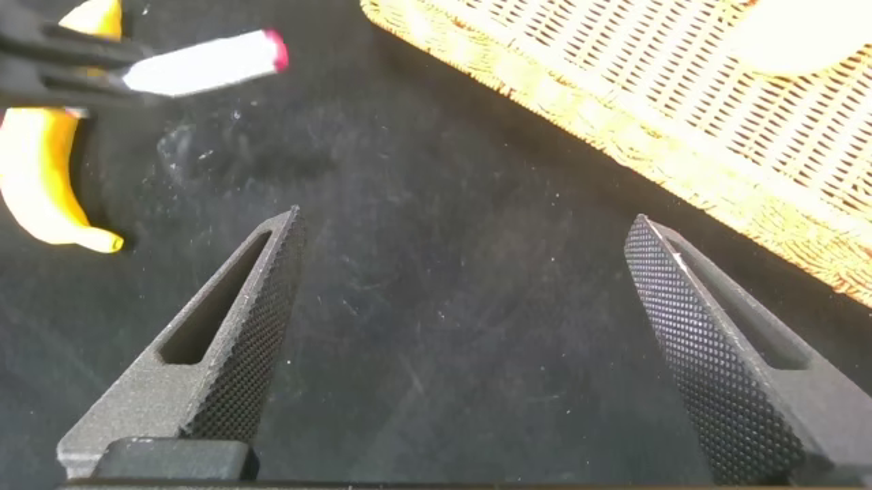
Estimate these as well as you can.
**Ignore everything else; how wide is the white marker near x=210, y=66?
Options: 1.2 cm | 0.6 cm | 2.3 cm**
2.3 cm

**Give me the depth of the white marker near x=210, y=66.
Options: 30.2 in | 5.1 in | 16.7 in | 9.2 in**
9.2 in

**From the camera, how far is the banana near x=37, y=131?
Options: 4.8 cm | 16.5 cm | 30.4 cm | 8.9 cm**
30.4 cm

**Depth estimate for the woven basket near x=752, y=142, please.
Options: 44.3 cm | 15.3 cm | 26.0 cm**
26.0 cm

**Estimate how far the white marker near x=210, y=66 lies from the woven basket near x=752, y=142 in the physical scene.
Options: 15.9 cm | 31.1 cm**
31.1 cm

